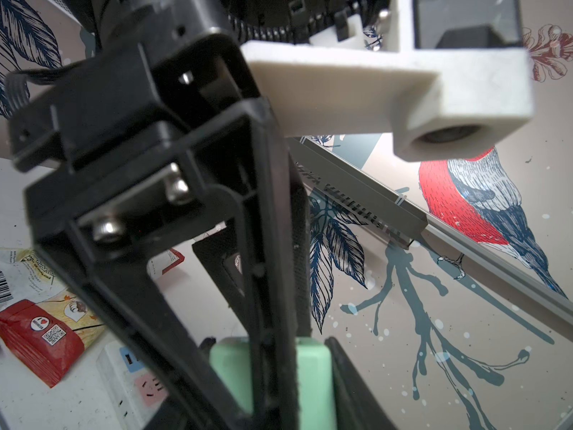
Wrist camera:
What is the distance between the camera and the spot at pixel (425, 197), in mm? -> 604 millimeters, roughly.
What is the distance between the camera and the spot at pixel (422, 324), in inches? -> 23.1 inches or so.
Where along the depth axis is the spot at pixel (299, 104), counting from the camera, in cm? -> Its depth is about 9.1 centimeters.
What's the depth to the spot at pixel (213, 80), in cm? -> Around 5.9 centimeters.
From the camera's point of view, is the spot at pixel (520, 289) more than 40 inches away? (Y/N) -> N
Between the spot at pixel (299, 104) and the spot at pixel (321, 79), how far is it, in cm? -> Best guess: 1.4 centimeters.
